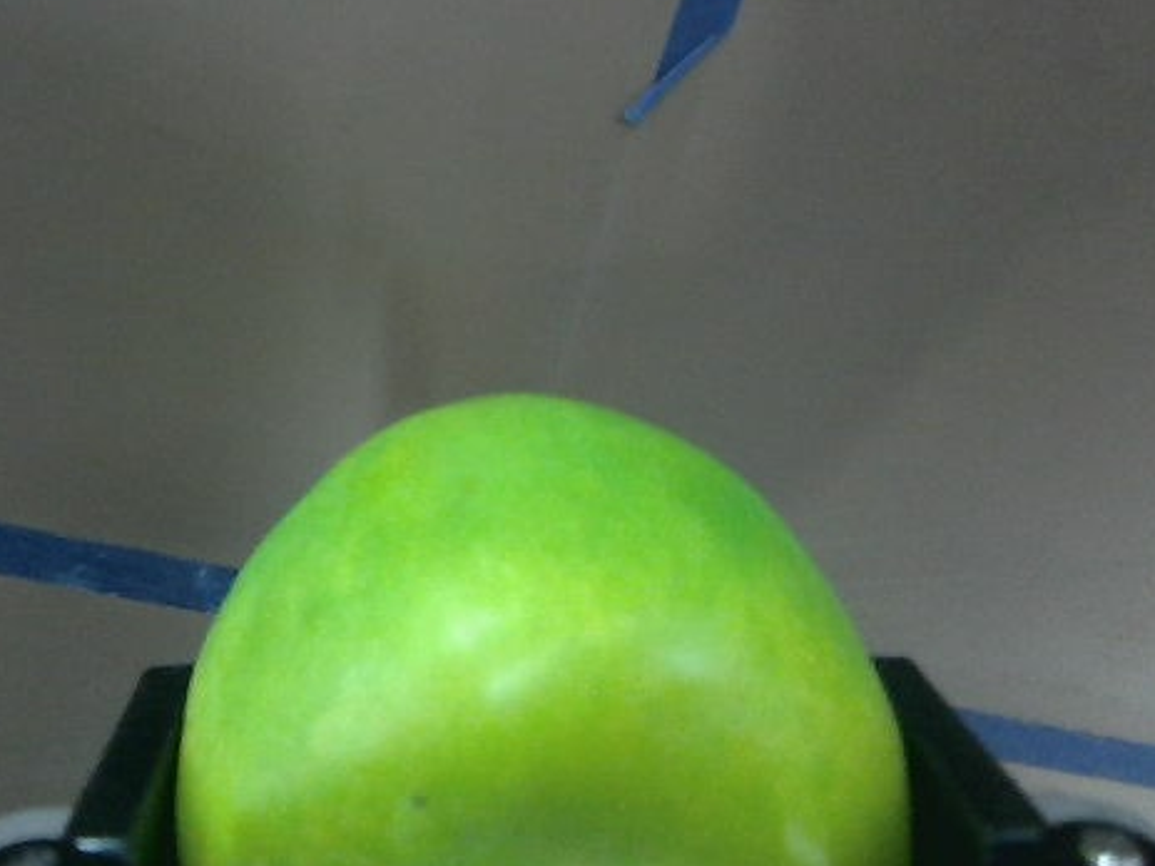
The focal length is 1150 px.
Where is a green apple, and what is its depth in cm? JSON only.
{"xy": [533, 645], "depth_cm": 12.4}
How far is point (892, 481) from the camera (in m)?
0.214
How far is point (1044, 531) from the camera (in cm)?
22.0
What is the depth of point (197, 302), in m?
0.194
